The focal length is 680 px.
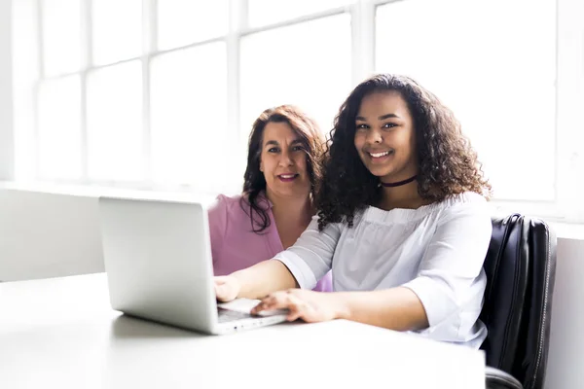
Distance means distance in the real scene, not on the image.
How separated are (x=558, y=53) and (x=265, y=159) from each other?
1059 millimetres

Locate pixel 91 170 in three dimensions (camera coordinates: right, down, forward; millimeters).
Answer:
(-1612, -192, 5480)

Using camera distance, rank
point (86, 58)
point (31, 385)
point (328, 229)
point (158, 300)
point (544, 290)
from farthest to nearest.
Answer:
point (86, 58) > point (328, 229) > point (544, 290) > point (158, 300) > point (31, 385)

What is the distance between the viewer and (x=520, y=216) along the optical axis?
1.83 metres

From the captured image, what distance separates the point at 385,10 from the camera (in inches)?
119

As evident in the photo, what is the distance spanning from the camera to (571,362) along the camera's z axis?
192 cm

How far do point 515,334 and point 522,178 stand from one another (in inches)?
36.6

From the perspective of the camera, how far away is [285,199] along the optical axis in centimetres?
245

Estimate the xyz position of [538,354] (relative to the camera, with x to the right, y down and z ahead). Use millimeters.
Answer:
(626, 406, 1724)

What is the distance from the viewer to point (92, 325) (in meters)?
1.43

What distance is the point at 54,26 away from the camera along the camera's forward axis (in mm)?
5980

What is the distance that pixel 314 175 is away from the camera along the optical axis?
238 cm

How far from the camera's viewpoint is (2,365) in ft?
3.79

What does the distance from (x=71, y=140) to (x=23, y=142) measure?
1.84 feet

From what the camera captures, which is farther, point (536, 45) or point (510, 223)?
point (536, 45)

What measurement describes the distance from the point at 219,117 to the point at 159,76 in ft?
2.50

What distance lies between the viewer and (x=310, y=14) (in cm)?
342

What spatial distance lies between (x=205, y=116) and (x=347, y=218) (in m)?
2.35

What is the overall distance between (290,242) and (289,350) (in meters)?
1.21

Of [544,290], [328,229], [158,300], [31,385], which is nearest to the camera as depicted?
[31,385]

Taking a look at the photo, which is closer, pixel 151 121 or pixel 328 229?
pixel 328 229

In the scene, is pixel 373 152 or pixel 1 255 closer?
pixel 373 152

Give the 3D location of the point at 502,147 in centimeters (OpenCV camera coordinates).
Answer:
(80, -18, 257)
